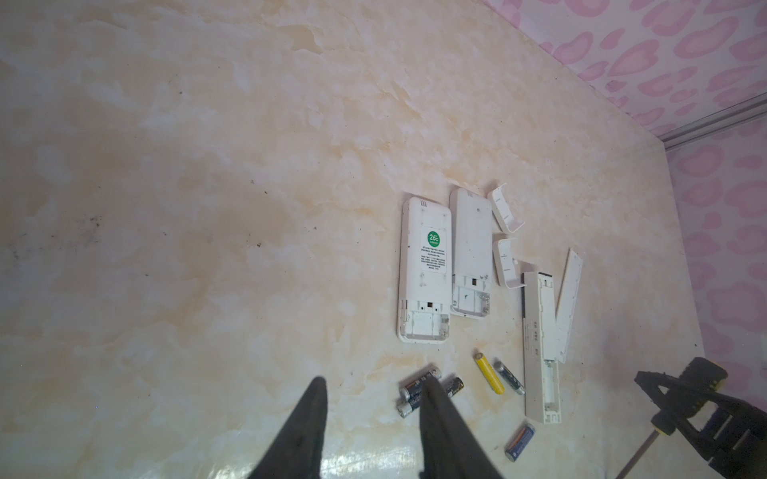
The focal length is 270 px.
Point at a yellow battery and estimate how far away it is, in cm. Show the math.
Pixel: (489, 373)
Edges: (476, 353), (502, 394)
Apparent size = sqrt((502 - 476)^2 + (394 - 353)^2) = 49 px
Real size ≈ 4.7 cm
Depth = focal length * real size / apparent size = 270 * 4.7 / 49 = 25.9 cm
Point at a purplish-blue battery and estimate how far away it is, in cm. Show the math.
Pixel: (519, 442)
Edges: (507, 457), (531, 424)
Apparent size = sqrt((531 - 507)^2 + (457 - 424)^2) = 41 px
Real size ≈ 4.2 cm
Depth = focal length * real size / apparent size = 270 * 4.2 / 41 = 27.7 cm
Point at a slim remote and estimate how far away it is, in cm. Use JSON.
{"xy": [539, 344], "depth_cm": 29.8}
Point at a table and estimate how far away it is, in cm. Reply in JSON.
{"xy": [207, 165], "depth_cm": 20.5}
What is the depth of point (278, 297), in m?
0.21
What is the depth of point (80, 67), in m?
0.18
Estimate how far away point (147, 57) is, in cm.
20.1
